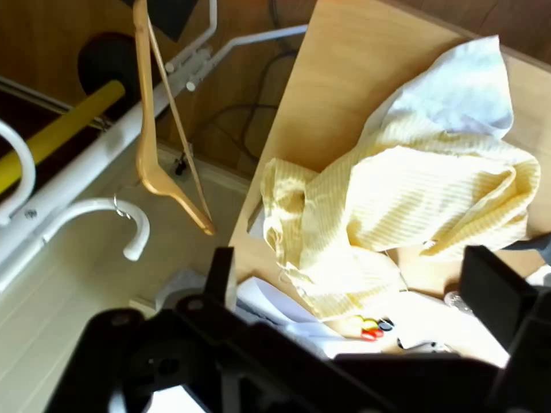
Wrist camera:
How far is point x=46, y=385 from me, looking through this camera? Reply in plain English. Along the camera's viewing axis, point x=46, y=385 is 92.5 centimetres out.
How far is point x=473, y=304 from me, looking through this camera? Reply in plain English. Along the camera's viewing axis, point x=473, y=304 is 15.3 centimetres out.
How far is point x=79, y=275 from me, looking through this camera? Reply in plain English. Along the camera's viewing axis, point x=79, y=275 is 113.1 centimetres out.
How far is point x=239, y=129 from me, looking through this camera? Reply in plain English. Along the camera's viewing axis, point x=239, y=129 is 156.8 centimetres out.
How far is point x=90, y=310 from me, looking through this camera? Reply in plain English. Along the camera's viewing axis, point x=90, y=310 is 107.5 centimetres out.
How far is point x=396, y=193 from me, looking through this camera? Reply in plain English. Along the camera's viewing axis, point x=396, y=193 is 59.5 centimetres out.
